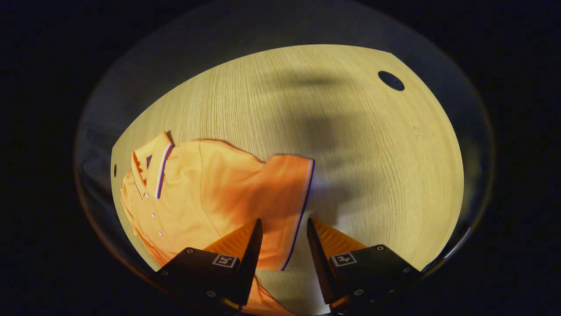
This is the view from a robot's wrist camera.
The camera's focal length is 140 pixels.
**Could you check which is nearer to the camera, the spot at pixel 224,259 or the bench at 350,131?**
The spot at pixel 224,259

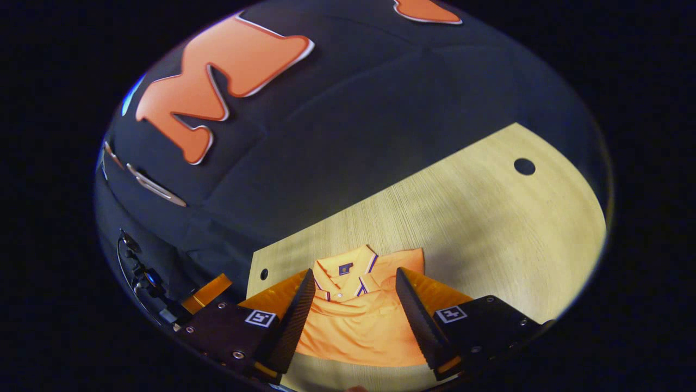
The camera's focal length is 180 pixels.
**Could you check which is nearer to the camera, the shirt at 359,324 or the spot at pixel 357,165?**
The shirt at 359,324

